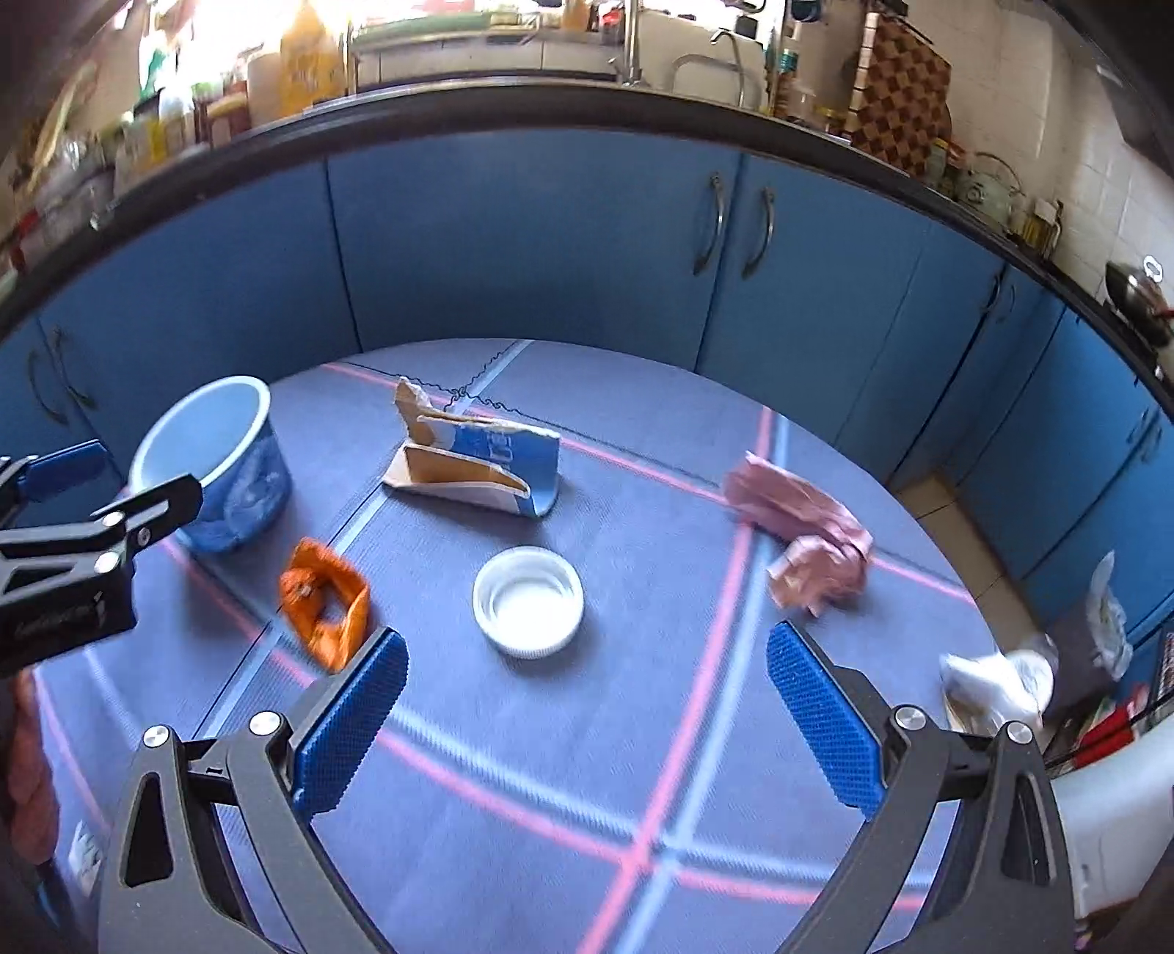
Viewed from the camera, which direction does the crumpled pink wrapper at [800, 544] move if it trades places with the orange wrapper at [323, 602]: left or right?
Left

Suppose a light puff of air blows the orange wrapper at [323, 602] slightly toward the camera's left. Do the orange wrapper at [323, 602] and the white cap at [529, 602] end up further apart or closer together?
Further apart

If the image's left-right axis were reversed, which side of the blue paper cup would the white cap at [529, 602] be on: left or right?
Left

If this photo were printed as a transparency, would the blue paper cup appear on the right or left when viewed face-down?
Right

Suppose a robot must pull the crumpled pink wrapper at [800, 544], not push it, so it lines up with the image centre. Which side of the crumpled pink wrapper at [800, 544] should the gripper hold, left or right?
Left

